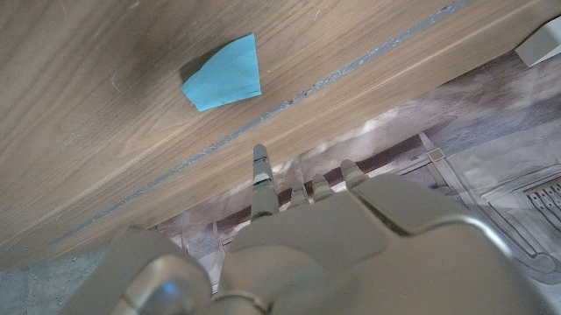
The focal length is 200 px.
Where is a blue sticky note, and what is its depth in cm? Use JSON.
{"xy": [224, 83], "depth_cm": 20.1}
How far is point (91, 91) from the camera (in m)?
0.161
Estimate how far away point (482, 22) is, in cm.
28.0
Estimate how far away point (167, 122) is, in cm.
23.0
